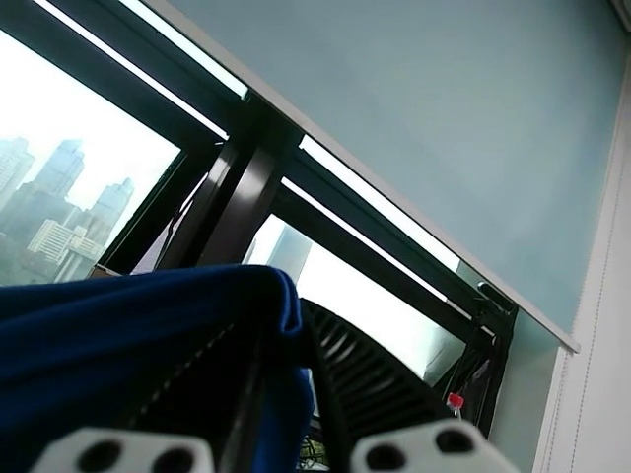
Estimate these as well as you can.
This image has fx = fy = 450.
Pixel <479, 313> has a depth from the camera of 105.0 centimetres.
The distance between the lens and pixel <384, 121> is 74.4 centimetres.
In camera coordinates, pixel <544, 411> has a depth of 93.8 centimetres.
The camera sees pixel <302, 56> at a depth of 66.3 centimetres.
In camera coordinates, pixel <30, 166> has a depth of 63.3 centimetres.
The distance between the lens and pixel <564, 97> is 105.9 centimetres.
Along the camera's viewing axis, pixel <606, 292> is 105.4 centimetres out.
